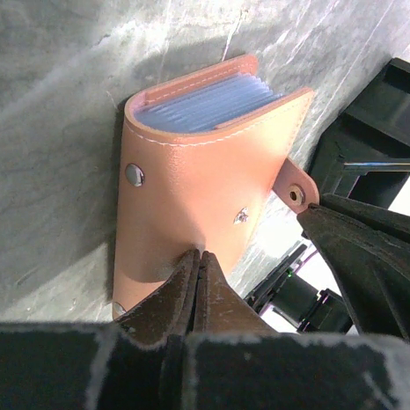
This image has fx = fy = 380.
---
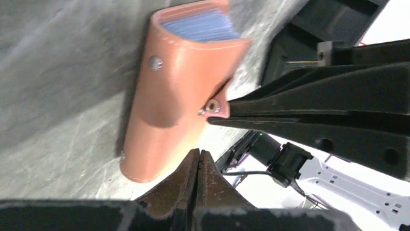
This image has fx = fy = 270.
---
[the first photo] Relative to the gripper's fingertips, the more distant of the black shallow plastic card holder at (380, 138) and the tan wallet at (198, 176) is the black shallow plastic card holder.
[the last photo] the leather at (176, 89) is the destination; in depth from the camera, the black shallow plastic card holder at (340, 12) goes closer
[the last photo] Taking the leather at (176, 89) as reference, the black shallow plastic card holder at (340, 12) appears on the right side in the photo.
